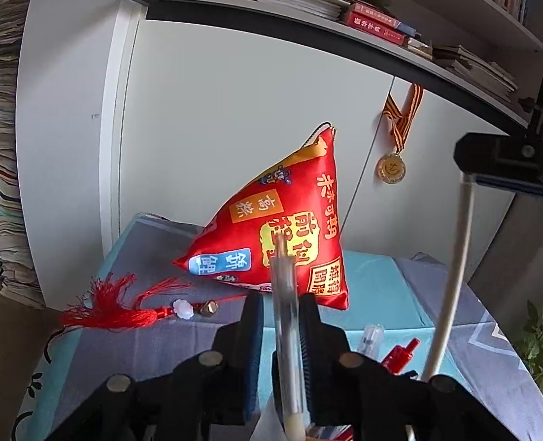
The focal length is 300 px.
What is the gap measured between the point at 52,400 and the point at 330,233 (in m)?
0.310

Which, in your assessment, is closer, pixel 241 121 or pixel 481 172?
pixel 481 172

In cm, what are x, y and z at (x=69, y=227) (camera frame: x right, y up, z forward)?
(-45.7, -1.5, 57.1)

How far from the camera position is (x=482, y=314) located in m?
0.395

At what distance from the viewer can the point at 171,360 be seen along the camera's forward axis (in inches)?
9.34

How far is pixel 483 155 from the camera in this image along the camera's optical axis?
0.319ft

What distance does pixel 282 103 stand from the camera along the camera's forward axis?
0.555 meters

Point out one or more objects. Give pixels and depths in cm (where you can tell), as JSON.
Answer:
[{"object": "clear pen", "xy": [287, 337]}, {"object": "cloth-covered table", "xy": [381, 287], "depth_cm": 41.6}, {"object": "red satin pyramid pouch", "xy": [283, 227], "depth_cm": 28.6}]

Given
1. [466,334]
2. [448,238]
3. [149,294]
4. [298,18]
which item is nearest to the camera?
[149,294]

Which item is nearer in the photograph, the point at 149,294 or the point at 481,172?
the point at 481,172

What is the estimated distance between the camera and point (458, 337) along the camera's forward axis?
339 millimetres

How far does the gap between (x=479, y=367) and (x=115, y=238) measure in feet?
2.494

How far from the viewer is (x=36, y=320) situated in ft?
2.278

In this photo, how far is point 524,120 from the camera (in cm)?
61.0

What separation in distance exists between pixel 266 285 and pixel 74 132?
47.5 centimetres

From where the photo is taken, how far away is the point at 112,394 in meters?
0.062

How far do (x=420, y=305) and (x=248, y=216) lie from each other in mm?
292

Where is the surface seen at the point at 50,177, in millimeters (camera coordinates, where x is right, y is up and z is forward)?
(-468, 92, 511)
